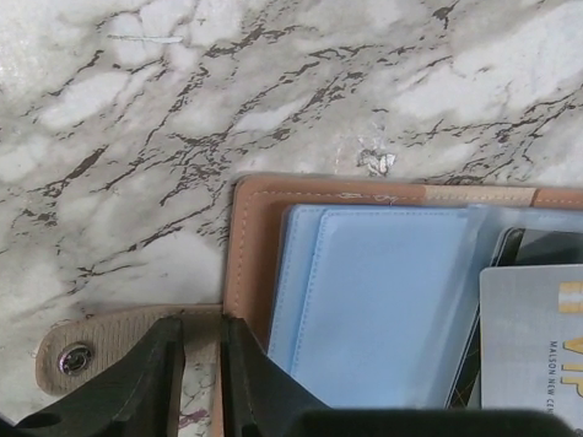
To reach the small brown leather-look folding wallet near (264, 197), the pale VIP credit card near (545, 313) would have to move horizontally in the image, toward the left.
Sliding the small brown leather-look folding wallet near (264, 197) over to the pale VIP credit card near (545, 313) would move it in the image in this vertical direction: down.
